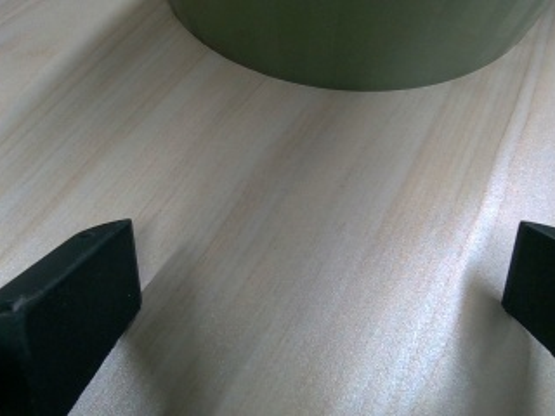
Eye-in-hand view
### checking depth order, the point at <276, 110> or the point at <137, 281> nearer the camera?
the point at <137, 281>

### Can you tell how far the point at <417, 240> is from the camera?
approximately 10.4 cm

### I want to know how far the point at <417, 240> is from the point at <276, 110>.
approximately 6.1 cm

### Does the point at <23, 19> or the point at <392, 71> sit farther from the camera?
the point at <23, 19>

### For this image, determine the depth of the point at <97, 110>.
approximately 12.7 cm

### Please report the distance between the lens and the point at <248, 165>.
approximately 11.6 cm

